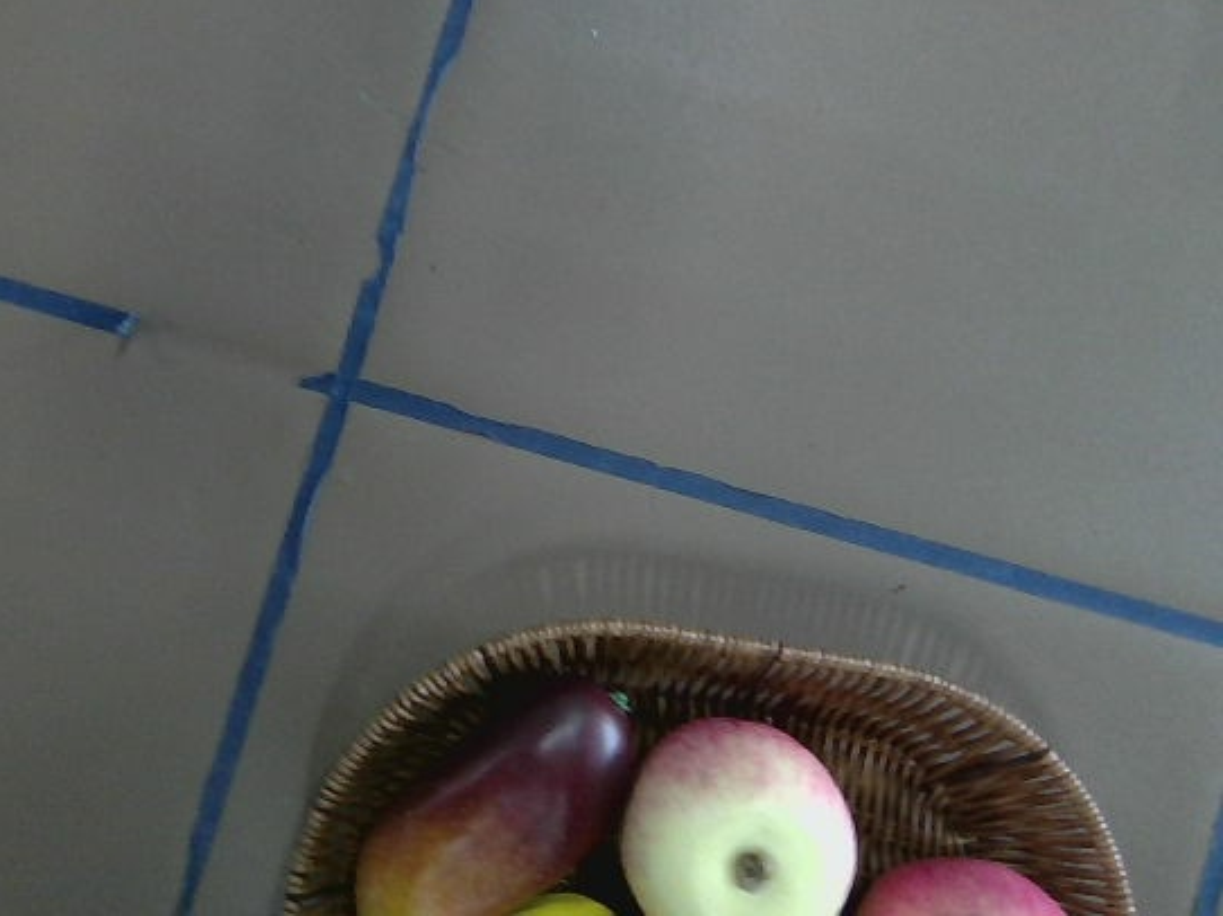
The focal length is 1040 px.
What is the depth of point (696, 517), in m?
0.425
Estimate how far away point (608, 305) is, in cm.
42.7
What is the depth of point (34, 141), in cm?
42.7
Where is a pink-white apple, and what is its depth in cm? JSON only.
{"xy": [738, 826], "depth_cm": 34.3}
